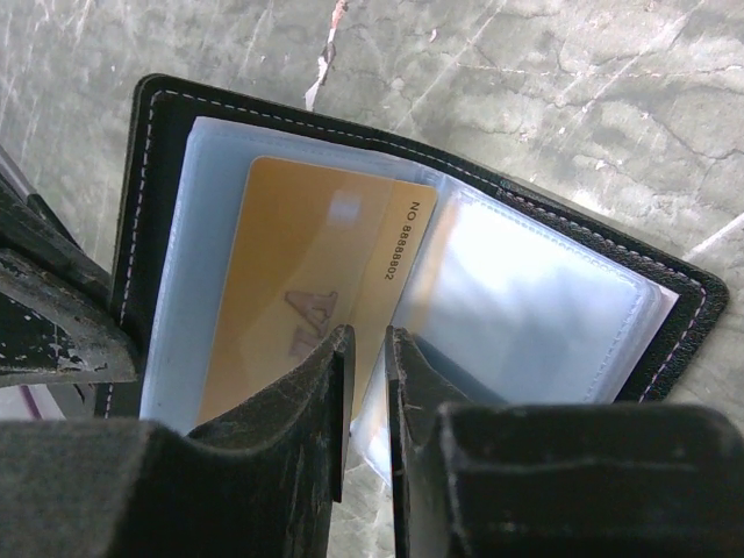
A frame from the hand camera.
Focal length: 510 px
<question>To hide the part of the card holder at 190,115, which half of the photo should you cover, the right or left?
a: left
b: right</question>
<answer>a</answer>
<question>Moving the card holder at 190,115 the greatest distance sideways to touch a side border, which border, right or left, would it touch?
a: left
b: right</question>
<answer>b</answer>
